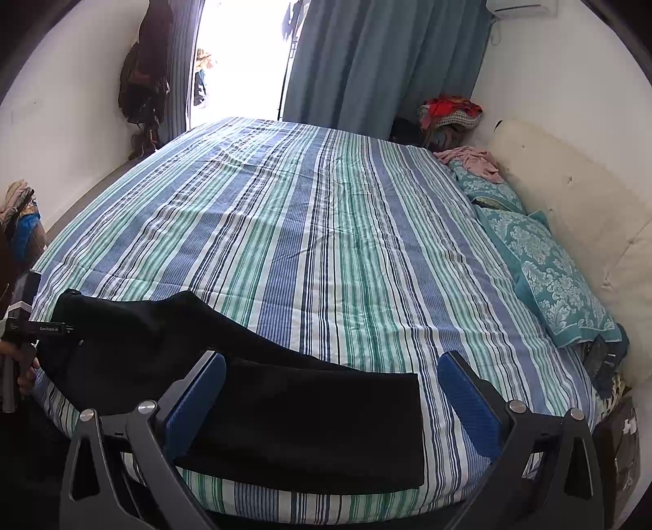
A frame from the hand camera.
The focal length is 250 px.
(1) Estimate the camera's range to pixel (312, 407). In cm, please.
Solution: About 28.7 centimetres.
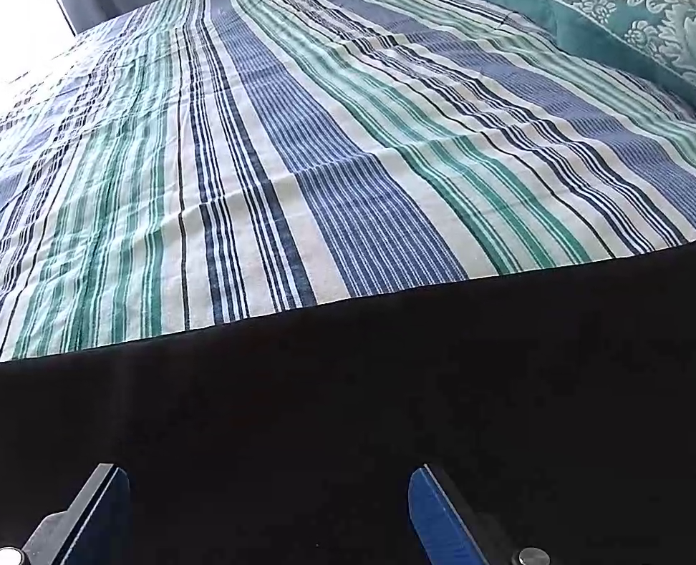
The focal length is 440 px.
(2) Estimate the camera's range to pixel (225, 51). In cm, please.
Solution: About 55.3 centimetres.
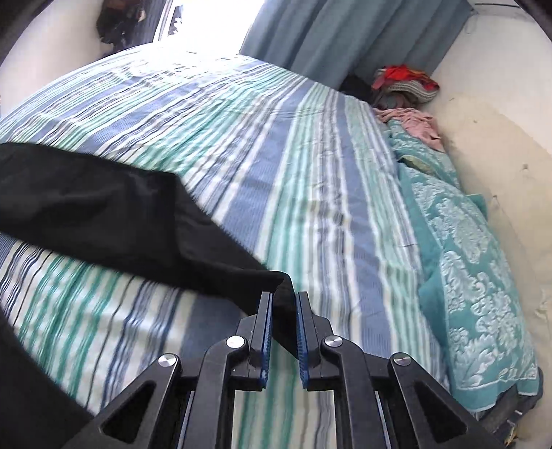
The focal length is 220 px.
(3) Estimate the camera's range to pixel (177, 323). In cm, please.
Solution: About 17.7 centimetres.
